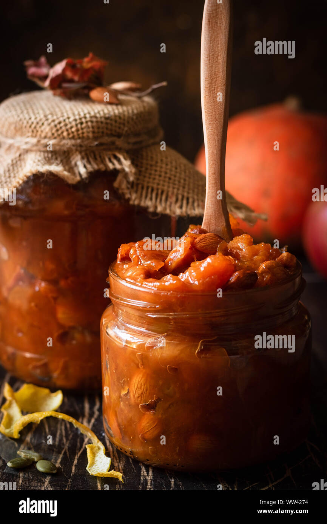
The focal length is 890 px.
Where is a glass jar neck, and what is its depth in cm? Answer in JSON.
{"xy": [205, 308], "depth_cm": 33.2}
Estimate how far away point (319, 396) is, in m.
0.415
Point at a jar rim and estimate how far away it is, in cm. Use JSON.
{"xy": [206, 293], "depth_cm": 33.0}
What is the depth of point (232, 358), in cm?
33.4
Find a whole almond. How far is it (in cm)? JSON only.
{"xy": [140, 387], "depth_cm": 34.3}
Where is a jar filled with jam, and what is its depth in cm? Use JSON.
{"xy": [205, 352], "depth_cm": 33.4}
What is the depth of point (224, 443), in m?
0.340
